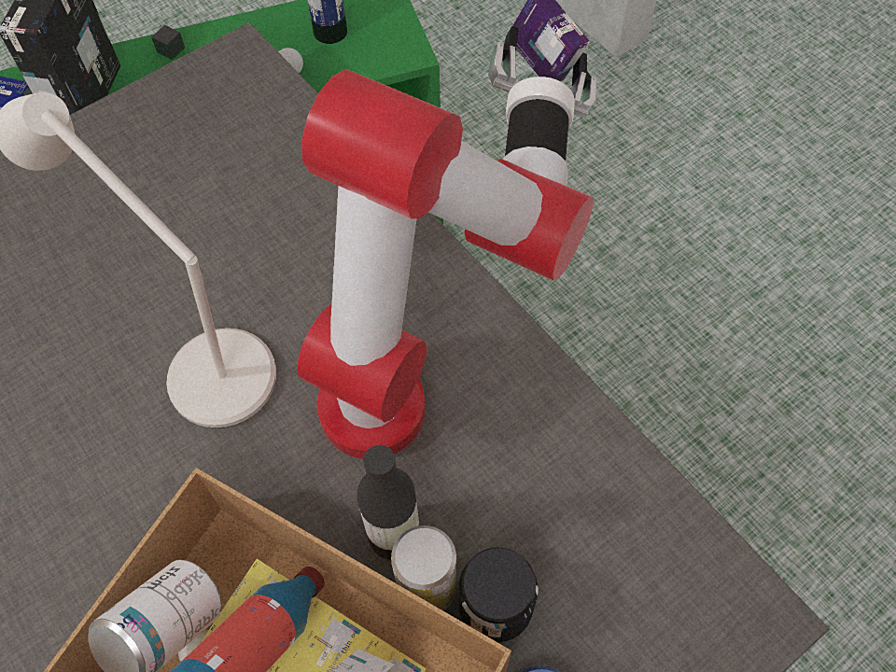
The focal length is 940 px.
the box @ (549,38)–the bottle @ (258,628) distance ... 74.2 centimeters
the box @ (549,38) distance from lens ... 113.0 centimeters
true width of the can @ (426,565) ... 6.3 centimeters
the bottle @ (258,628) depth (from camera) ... 88.5 centimeters
